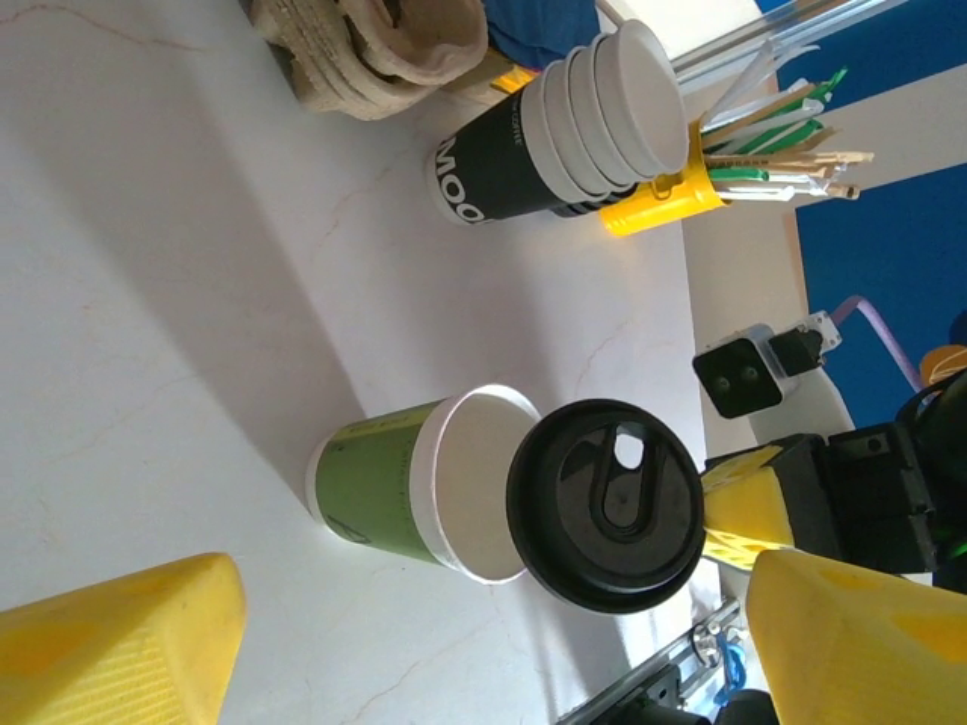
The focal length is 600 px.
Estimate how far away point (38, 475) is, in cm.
22.6
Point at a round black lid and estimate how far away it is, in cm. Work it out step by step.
Location: (606, 520)
Edges: (605, 401), (605, 612)
Span in the image = 612 - 401 = 211 px
Real span: about 8.4 cm
Distance = focal length * real span / span in the image = 600 * 8.4 / 211 = 23.9 cm
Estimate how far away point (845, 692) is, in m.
0.070
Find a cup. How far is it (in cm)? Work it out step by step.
Location: (642, 106)
Edges: (620, 28), (661, 173)
Span in the image = sqrt((661 - 620)^2 + (173 - 28)^2) = 151 px
Real span: about 7.9 cm
Distance = focal length * real span / span in the image = 600 * 7.9 / 151 = 31.4 cm
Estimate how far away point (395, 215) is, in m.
0.389
